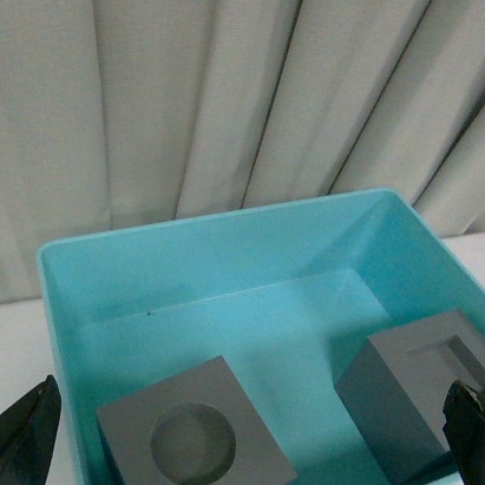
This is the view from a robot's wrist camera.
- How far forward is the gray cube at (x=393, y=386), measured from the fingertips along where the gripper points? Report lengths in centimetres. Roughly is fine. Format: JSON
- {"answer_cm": 17}
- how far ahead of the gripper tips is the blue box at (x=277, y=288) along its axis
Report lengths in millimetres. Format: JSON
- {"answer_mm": 329}
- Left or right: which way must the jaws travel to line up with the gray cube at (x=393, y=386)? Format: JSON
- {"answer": "right"}
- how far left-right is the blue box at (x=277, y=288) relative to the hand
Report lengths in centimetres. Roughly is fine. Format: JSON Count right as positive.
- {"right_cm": 7}
